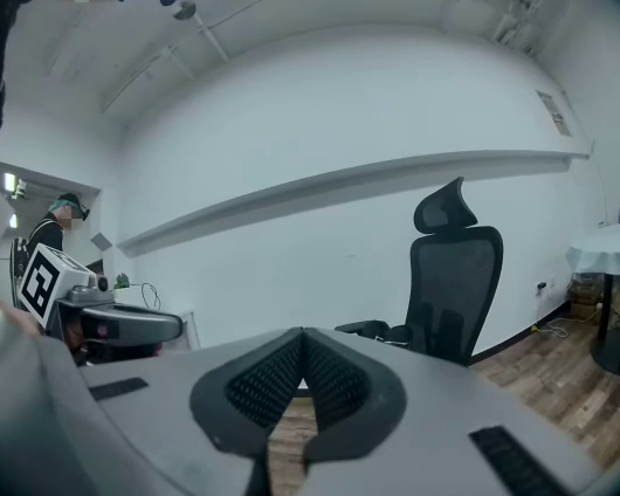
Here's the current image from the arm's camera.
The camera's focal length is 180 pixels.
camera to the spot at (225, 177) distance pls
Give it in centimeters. roughly 100.1 cm
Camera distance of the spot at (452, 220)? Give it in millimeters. roughly 518 mm
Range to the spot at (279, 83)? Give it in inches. roughly 37.1 in
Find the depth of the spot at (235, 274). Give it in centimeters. roughly 115.5 cm
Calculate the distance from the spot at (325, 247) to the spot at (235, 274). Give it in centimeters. roughly 63.8 cm
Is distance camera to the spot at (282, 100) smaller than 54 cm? no
